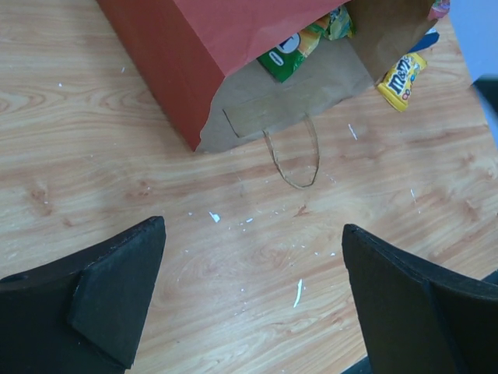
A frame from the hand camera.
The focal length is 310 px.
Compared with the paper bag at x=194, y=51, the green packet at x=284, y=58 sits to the right in the photo.
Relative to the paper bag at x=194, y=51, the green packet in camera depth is farther.
